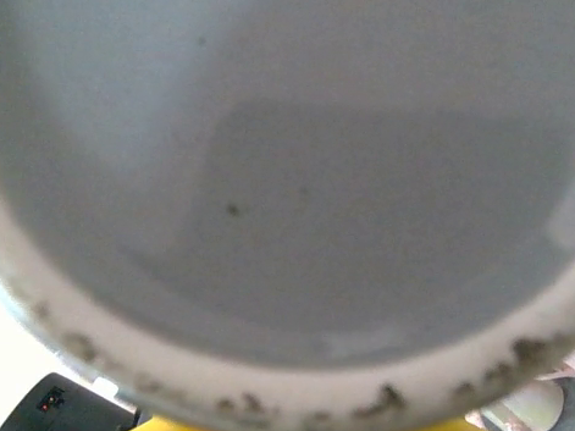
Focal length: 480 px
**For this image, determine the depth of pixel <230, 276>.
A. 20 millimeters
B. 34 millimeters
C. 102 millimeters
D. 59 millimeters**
D.

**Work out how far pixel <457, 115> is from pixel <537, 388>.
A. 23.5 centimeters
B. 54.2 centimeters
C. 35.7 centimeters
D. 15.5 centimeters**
B.

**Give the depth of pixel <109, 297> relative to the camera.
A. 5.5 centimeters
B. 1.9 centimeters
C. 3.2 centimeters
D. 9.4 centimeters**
A.

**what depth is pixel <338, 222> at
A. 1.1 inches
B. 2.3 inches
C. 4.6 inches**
B.

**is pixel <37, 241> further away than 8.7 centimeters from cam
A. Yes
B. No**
B.

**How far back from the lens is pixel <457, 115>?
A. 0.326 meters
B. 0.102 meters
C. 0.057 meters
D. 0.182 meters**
C.

